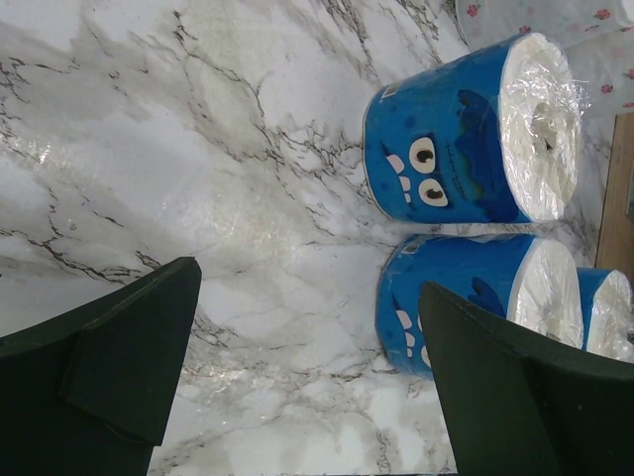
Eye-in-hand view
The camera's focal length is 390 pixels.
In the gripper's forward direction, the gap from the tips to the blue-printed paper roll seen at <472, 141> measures 4 inches.
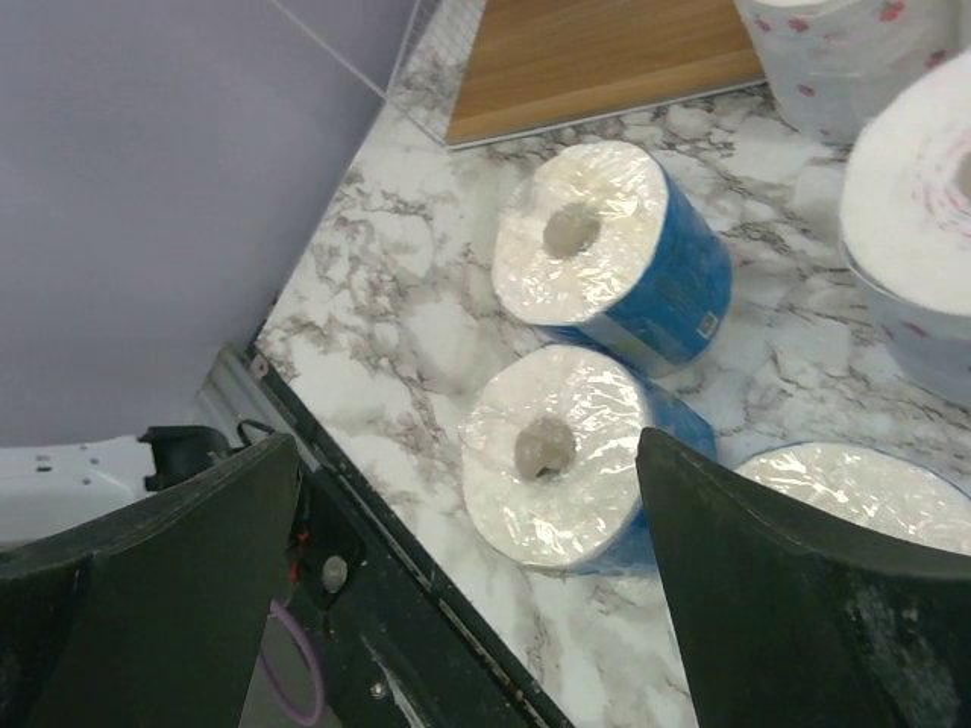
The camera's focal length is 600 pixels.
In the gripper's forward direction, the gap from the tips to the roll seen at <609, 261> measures 6 inches.
